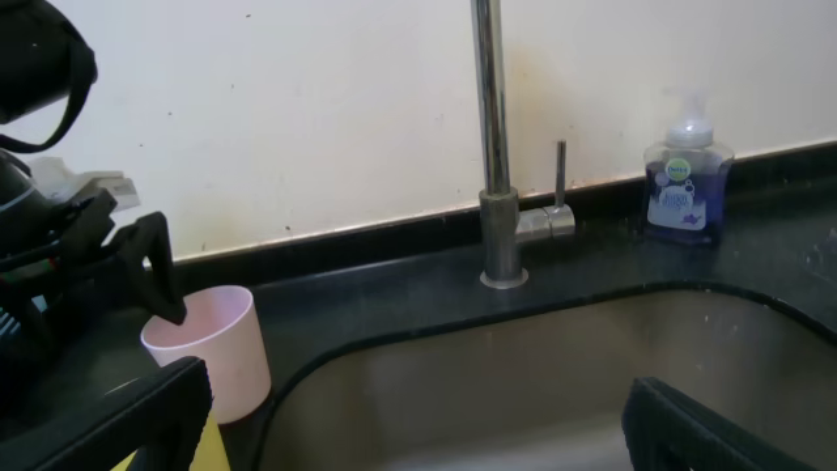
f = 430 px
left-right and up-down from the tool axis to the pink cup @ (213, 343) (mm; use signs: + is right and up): (-144, -127)
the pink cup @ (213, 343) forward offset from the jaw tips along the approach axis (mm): 154
